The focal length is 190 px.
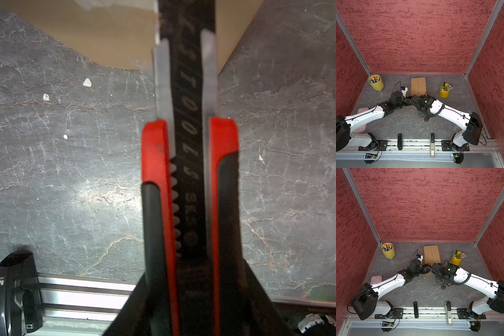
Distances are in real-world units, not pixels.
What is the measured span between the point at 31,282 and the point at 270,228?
0.319 metres

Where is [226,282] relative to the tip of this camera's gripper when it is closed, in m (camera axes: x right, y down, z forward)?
(0.005, -0.016, -0.039)

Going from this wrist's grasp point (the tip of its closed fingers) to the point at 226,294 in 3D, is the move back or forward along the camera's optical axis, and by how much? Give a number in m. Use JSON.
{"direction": "back", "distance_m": 0.039}

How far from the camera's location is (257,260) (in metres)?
0.253

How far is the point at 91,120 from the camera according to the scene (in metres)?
0.232

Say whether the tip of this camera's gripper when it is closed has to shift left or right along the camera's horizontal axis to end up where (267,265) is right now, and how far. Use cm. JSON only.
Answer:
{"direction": "right", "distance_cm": 12.9}

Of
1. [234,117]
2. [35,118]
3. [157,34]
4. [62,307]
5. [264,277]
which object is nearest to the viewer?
[157,34]

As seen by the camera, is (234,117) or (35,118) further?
(35,118)

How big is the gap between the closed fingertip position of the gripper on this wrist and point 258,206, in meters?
0.178

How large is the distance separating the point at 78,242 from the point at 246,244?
0.729 feet

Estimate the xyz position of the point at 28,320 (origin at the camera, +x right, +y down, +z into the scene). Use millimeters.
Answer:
(-177, 184, 279)

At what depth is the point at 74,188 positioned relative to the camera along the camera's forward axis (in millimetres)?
251

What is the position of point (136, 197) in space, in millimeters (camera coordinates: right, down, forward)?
(-37, 34, 247)

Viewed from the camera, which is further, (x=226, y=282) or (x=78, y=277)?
(x=78, y=277)

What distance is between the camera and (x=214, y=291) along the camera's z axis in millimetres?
59

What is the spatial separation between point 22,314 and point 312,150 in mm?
410

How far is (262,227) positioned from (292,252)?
59 millimetres

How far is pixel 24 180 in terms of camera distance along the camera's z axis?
0.833 feet

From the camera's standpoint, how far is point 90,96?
0.226 metres

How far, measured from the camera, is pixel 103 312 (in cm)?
28.7

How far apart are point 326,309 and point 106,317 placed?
324mm

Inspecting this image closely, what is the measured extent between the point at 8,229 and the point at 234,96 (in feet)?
1.045

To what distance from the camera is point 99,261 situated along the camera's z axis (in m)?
0.271

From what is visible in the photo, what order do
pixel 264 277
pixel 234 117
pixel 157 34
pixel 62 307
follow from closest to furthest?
pixel 157 34, pixel 234 117, pixel 264 277, pixel 62 307

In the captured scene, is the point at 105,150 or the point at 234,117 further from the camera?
the point at 105,150

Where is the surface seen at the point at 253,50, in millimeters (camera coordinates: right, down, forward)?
(97, -124, 199)

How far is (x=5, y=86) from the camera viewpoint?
23.2 cm
